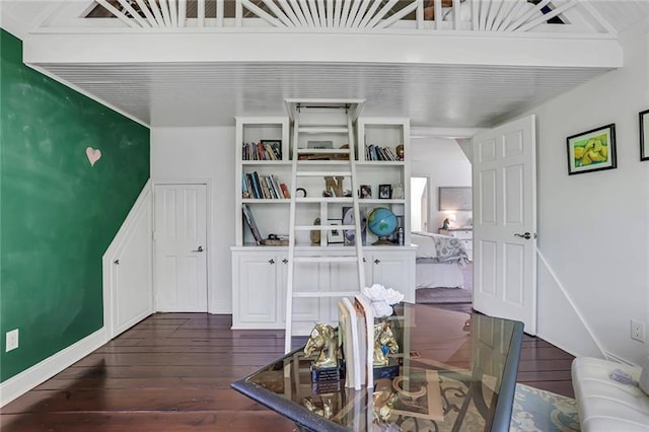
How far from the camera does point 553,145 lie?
3.03 meters

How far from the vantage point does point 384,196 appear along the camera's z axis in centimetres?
381

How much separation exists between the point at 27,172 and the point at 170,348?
1.72 m

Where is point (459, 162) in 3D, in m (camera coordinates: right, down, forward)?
(3.29, -1.29, 8.30)

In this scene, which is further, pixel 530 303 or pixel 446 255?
pixel 446 255

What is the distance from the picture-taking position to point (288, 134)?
3.60 meters

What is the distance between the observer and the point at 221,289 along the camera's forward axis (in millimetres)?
4035

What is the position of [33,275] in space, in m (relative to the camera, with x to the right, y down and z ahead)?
(-2.00, 0.41, 2.36)

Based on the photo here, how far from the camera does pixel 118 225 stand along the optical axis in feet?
11.0

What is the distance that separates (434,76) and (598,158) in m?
1.36

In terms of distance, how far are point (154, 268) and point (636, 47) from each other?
472 cm

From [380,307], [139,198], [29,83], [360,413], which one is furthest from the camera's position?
[139,198]

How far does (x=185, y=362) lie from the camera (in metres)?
2.69

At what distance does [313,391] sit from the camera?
119 centimetres

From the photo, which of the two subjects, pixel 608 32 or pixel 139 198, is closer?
pixel 608 32

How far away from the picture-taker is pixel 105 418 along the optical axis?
6.43 ft

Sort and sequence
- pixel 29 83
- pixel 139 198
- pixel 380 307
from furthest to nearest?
pixel 139 198, pixel 29 83, pixel 380 307

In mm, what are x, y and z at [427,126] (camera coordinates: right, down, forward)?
(1194, -1041, 3965)

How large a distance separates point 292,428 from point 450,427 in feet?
3.68

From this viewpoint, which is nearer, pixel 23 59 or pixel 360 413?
pixel 360 413

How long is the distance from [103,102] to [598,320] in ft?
14.7

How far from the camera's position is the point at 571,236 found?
9.31 feet

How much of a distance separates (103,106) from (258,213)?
5.80 ft
